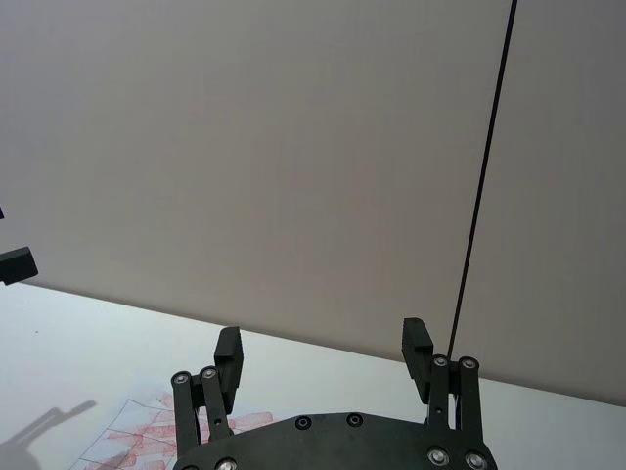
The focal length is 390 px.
(1) Find the distance between the surface at <487, 168> and the camera.
(1) 404 millimeters
(2) 187 millimeters
Solution: 1
(2) Of the surface at <328, 132> and the surface at <275, 431>, which has the smaller depth?
(1) the surface at <275, 431>
(2) the surface at <328, 132>
Solution: 1
(3) Quick one: depth of the surface at <385, 41>?
(1) 398 millimeters
(2) 1903 millimeters
(3) 870 millimeters
Solution: 1
(4) From this vantage point, how far off is the surface at <108, 378>?
(1) 753 millimeters
(2) 219 millimeters
(3) 407 millimeters
Solution: 3
